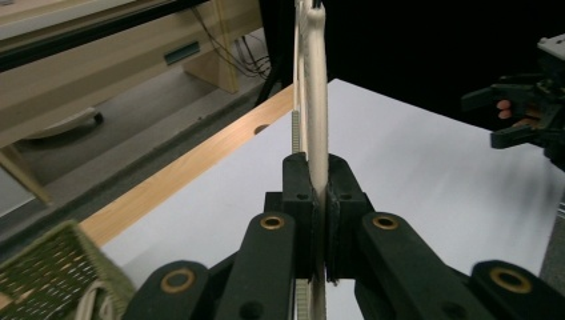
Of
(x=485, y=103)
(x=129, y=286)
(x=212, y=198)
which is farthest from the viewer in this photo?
(x=212, y=198)

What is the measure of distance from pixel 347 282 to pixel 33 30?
1330mm

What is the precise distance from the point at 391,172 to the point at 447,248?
0.498 feet

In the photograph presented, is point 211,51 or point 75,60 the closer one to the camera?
point 75,60

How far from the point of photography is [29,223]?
123.8 centimetres

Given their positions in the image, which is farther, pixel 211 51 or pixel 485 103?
pixel 211 51

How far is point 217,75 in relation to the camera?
1.881 meters

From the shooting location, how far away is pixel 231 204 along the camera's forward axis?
0.486 m

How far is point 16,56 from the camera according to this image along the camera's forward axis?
0.807 metres

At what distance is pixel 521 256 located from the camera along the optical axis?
0.383m

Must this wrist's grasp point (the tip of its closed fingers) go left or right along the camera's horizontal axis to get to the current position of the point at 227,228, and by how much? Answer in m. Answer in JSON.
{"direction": "left", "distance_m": 0.097}

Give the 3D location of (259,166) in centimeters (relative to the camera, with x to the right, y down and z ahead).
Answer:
(-4.5, 1.1, 54.6)

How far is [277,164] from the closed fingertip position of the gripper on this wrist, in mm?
430

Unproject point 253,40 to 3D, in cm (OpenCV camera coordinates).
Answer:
(-20.2, -83.3, 201.3)

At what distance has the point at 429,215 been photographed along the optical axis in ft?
1.442

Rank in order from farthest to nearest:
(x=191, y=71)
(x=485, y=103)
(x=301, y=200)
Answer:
1. (x=191, y=71)
2. (x=485, y=103)
3. (x=301, y=200)

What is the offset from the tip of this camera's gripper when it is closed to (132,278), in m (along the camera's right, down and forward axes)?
(-0.222, 0.159, 0.292)

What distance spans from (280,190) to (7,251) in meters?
1.366

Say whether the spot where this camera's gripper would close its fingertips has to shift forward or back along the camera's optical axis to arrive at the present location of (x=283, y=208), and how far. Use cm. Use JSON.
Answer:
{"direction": "back", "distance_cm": 3.4}

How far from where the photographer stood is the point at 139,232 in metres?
0.460

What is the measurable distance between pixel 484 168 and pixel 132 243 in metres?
0.594

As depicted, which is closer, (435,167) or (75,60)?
(435,167)

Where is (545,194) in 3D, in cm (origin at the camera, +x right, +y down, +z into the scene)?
(41.1, 5.3, 44.9)

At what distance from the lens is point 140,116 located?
1774 mm

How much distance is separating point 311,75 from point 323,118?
0.013m

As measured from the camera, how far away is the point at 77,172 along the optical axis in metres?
1.456

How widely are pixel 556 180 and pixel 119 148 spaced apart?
173.3cm
